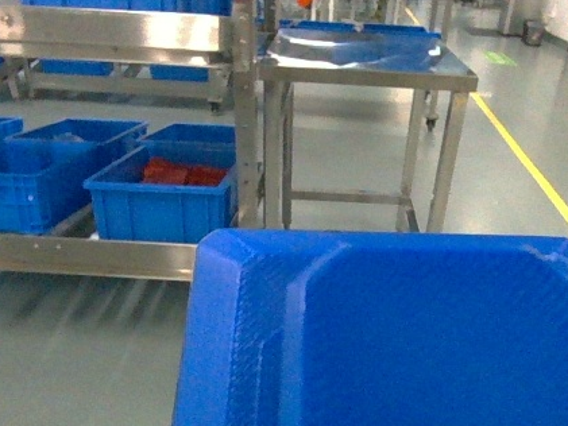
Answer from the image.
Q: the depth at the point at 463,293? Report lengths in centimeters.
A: ~6.3 cm.
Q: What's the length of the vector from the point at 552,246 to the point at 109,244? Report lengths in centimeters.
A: ~144.7 cm.
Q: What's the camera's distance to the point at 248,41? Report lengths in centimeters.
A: ~130.2 cm.
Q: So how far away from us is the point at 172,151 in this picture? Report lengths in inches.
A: ~72.3 in.
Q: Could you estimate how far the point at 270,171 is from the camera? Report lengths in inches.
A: ~59.8 in.
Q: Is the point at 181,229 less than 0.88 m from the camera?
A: No.
